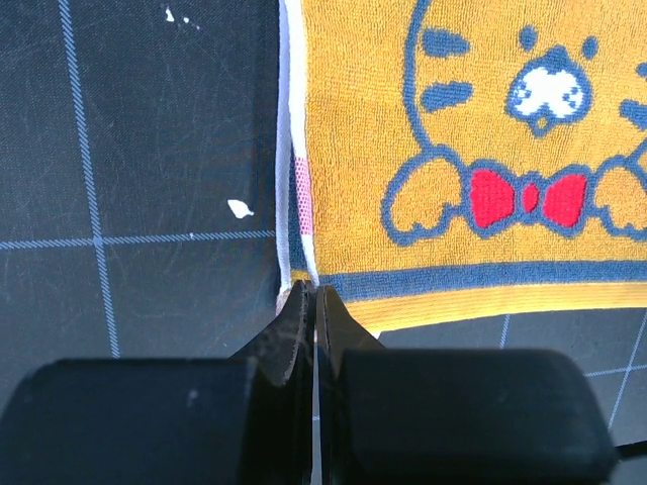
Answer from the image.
Camera distance of point (519, 307), in cm?
Answer: 21.0 cm
Looking at this photo, what's the depth of point (619, 131), in cm?
Answer: 19.9 cm
Identify the one closer to the camera: point (565, 223) or point (376, 46).
Answer: Point (376, 46)
Determine whether point (132, 212) is positioned farther from the camera than point (587, 117). (Y/N)
Answer: N
how far is point (132, 212) from point (619, 131) in real life
In cm, please.
Answer: 23.6 cm
If I'm looking through this camera, how far away is point (361, 167), in cm?
Answer: 17.2 cm
How far off is point (587, 117) from point (376, 46), in cm?
Answer: 11.4 cm
